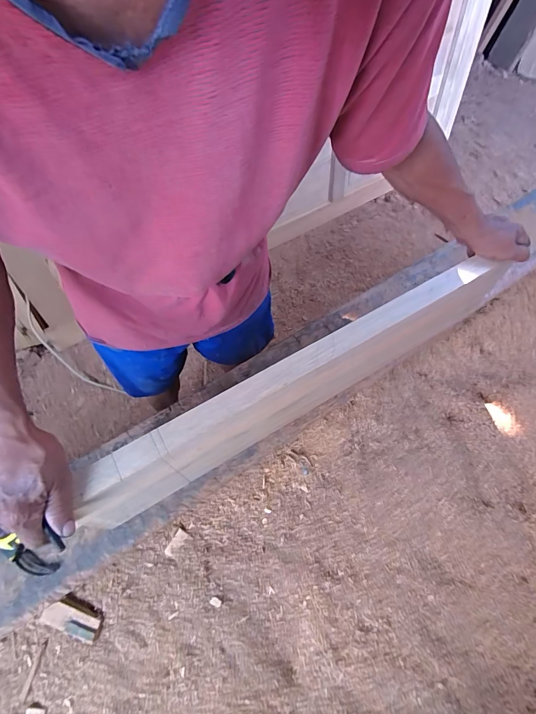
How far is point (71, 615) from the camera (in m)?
0.64
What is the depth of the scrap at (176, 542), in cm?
68.5
